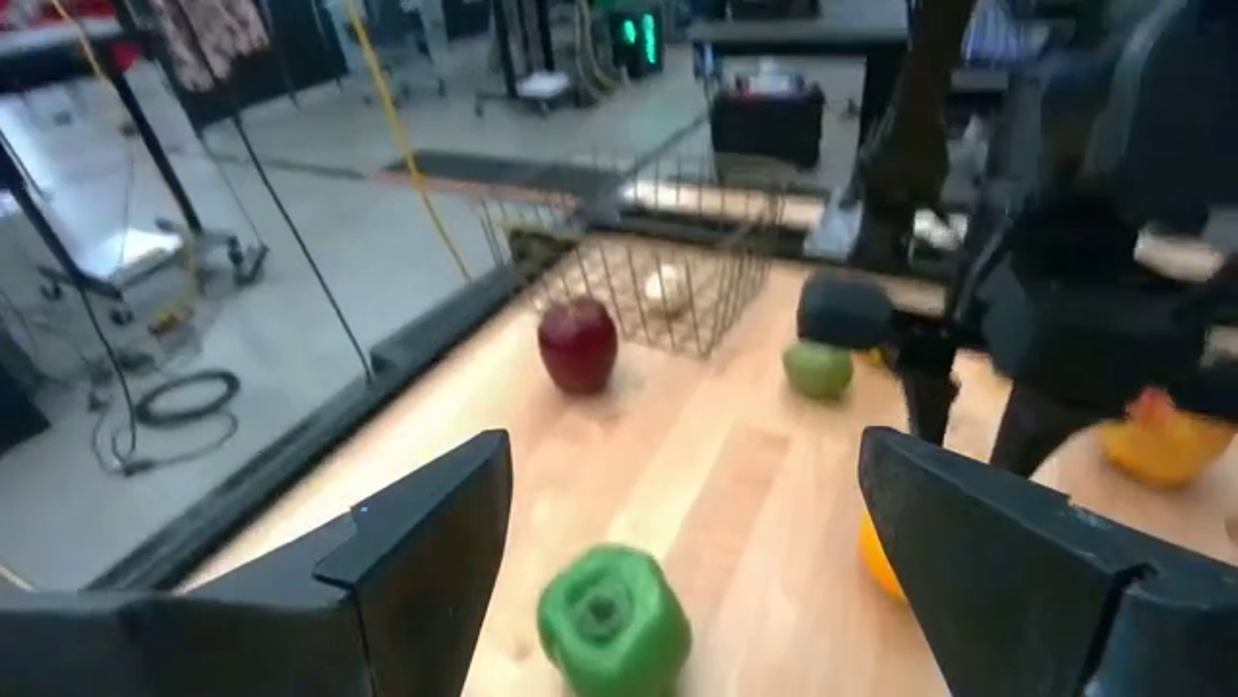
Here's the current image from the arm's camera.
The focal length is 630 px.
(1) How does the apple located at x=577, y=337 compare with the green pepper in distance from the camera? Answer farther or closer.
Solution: farther
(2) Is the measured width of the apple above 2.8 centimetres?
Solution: yes
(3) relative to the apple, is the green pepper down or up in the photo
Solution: down
